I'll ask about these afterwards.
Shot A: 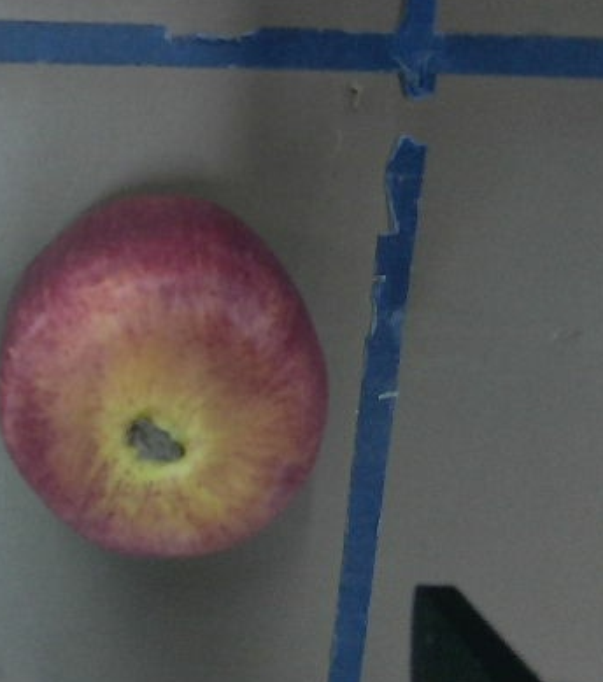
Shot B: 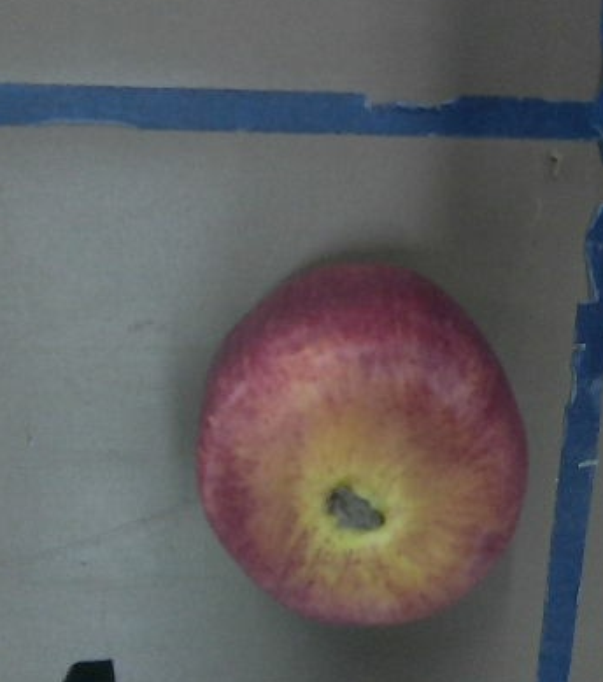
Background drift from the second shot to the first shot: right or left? Left.
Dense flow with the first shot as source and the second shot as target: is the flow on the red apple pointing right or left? Right.
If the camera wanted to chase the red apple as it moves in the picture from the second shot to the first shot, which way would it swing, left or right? Left.
